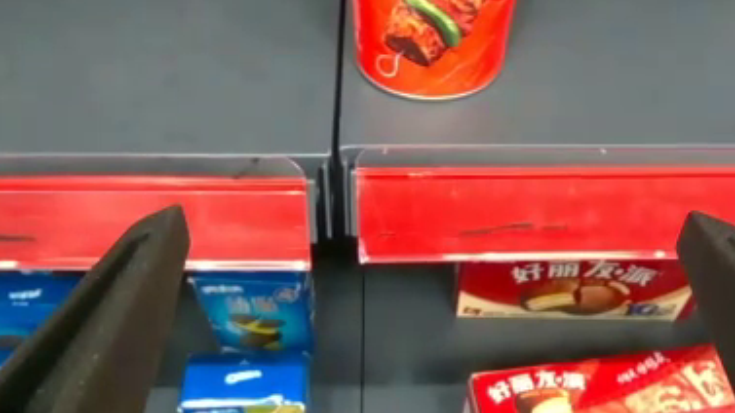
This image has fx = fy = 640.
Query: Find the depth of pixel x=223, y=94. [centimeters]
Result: Maybe 27.2 cm.
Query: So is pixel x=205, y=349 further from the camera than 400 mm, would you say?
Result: yes
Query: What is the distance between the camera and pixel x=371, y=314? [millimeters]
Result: The camera is 599 mm from pixel x=371, y=314.
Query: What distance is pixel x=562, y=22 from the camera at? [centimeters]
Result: Roughly 29.3 cm from the viewpoint.
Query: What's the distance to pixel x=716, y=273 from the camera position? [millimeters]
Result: 108 mm from the camera.
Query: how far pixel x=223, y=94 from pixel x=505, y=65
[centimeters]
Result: It comes to 12.0 cm.
